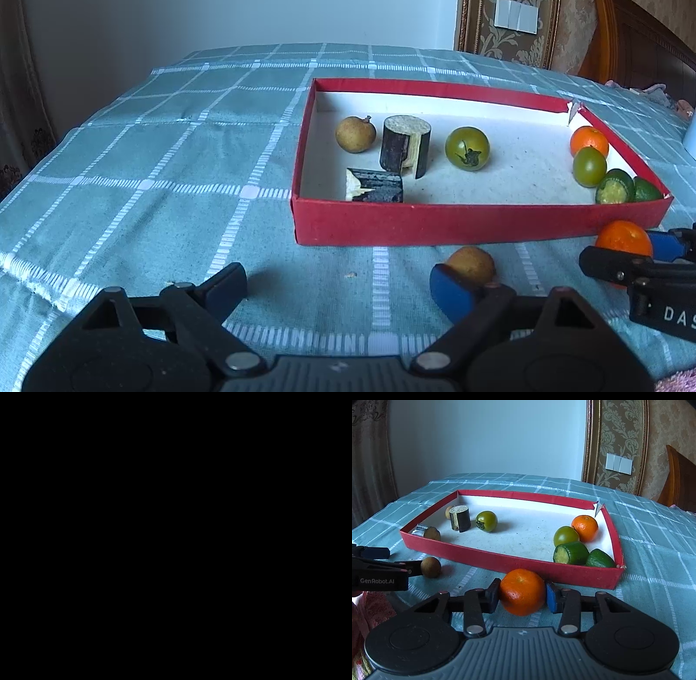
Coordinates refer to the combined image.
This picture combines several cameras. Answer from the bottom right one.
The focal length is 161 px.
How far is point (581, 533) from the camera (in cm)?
22.9
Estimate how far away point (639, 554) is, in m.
0.219
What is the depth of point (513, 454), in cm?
77.5
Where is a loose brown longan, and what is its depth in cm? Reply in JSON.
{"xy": [430, 567], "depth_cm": 16.7}
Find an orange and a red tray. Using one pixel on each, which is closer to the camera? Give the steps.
Orange: pixel (522, 592), depth ≈ 11.4 cm
Red tray: pixel (490, 558), depth ≈ 17.3 cm
Comparison: 11.4 < 17.3
Closer to the camera: orange
